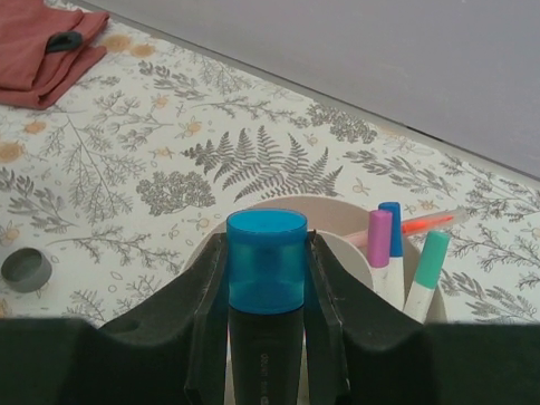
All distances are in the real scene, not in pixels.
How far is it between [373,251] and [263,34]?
14.04 inches

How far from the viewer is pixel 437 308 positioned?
9.42 inches

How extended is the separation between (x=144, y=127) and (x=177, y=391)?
42.8 centimetres

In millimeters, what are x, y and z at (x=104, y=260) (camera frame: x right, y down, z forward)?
(-136, 47, 361)

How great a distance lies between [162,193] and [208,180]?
44 mm

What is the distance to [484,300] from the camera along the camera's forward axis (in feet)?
1.113

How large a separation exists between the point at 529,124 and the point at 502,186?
66 millimetres

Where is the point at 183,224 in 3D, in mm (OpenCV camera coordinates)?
(-75, 19, 383)

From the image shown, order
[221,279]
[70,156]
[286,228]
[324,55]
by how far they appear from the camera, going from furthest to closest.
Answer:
[324,55] → [70,156] → [286,228] → [221,279]

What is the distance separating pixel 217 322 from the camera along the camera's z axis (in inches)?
3.66

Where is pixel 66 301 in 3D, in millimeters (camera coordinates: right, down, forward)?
(-156, 76, 339)

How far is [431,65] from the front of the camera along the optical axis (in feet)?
1.398

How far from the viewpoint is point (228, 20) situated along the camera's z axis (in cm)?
52.6

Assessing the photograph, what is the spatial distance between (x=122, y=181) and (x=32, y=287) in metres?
0.120

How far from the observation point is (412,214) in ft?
1.274

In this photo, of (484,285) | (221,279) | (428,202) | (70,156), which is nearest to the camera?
(221,279)

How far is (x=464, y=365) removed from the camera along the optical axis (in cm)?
3.2

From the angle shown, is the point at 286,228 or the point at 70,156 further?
the point at 70,156

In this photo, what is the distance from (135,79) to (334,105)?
9.10 inches

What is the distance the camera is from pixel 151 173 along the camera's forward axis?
0.418 metres

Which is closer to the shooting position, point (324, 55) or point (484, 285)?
point (484, 285)

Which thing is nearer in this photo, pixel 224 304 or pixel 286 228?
pixel 224 304

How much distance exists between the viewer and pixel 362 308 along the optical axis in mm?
85
